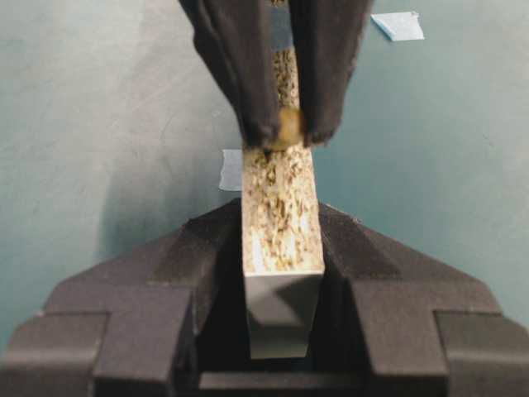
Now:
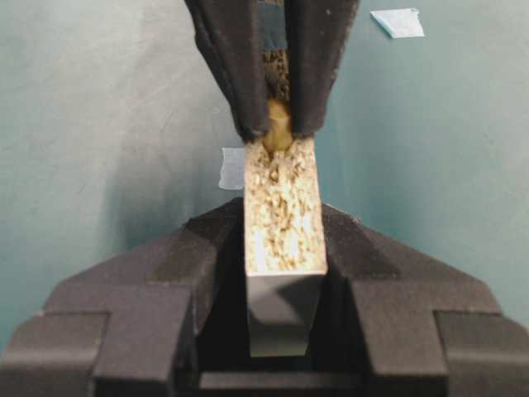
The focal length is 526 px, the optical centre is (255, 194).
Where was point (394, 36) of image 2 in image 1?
[394, 39]
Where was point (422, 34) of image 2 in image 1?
[422, 37]
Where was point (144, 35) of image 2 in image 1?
[145, 37]
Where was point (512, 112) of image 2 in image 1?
[512, 114]
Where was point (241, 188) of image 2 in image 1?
[240, 189]
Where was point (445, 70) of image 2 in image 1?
[445, 72]
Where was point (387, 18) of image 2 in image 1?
[387, 21]
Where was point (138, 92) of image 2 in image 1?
[139, 93]
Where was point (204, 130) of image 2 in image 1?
[205, 131]
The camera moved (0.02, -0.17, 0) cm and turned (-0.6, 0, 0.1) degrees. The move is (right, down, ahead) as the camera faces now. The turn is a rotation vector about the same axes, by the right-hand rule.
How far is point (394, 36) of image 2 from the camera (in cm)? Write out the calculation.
In image 1: (394, 39)
Lens distortion: small
Without the rotation = (394, 39) rotated by (0.6, 0, -0.1) degrees = (394, 33)
Shift in y = 33 - 36 = -3 px, too small to triangulate
Depth by eye ≈ 21.5 cm
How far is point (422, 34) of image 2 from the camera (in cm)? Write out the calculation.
In image 1: (422, 37)
Lens distortion: small
Without the rotation = (422, 37) rotated by (0.6, 0, -0.1) degrees = (422, 31)
Shift in y = 31 - 34 = -3 px, too small to triangulate
Depth by eye ≈ 21.6 cm
